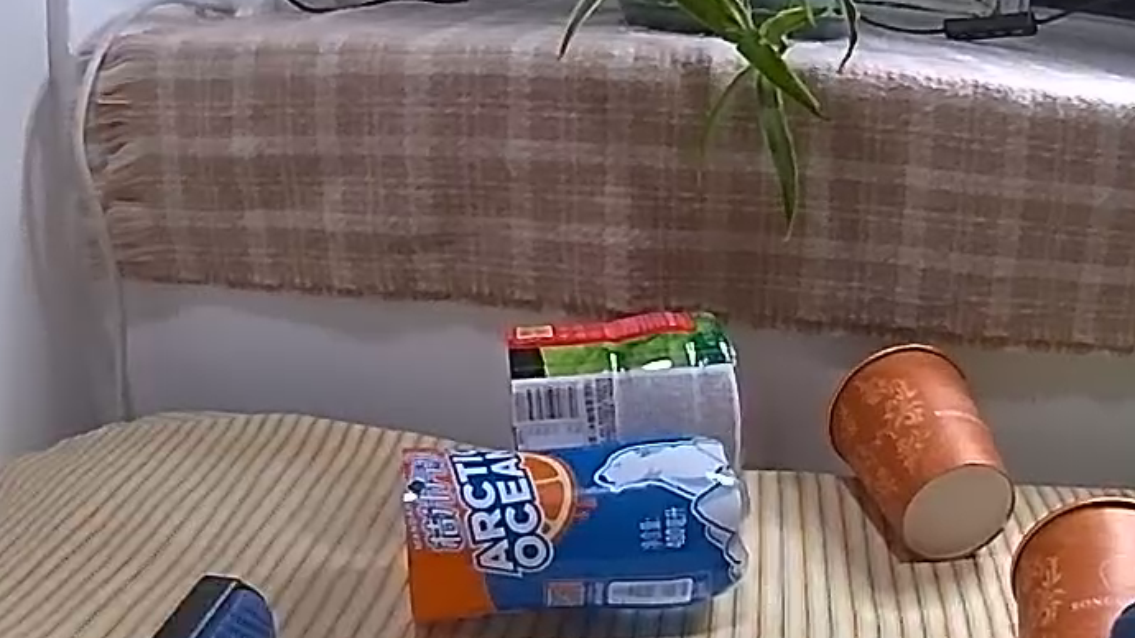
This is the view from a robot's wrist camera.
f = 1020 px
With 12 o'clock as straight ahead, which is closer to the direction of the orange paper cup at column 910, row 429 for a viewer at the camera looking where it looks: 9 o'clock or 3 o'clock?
3 o'clock
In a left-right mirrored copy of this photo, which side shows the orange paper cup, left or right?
left
